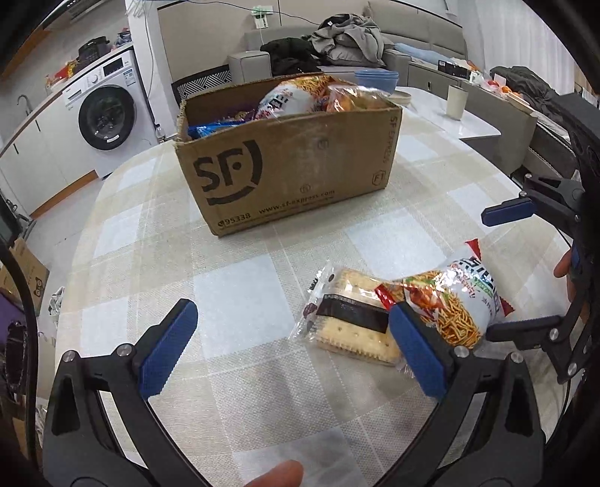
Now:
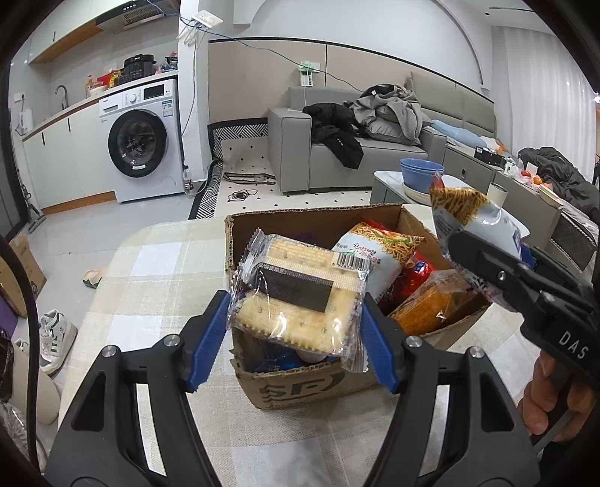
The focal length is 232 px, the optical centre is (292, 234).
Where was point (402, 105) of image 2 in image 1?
[360, 31]
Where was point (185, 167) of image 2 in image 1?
[156, 126]
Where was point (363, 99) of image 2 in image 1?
[320, 30]
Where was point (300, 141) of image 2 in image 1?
[261, 76]
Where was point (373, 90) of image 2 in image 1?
[329, 21]
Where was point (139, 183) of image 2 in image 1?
[116, 154]
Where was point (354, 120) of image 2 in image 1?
[314, 50]
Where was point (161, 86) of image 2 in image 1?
[119, 60]
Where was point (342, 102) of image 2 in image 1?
[300, 36]
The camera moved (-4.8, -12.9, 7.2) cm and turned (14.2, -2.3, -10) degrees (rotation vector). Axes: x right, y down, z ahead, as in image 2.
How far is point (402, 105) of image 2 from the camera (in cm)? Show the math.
Match in image 1: (360, 31)
Lens distortion: too large to triangulate
Estimated depth ≈ 175.2 cm
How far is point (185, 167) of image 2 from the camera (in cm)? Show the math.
Match in image 1: (156, 126)
Lens distortion: too large to triangulate
Estimated depth ≈ 182.1 cm
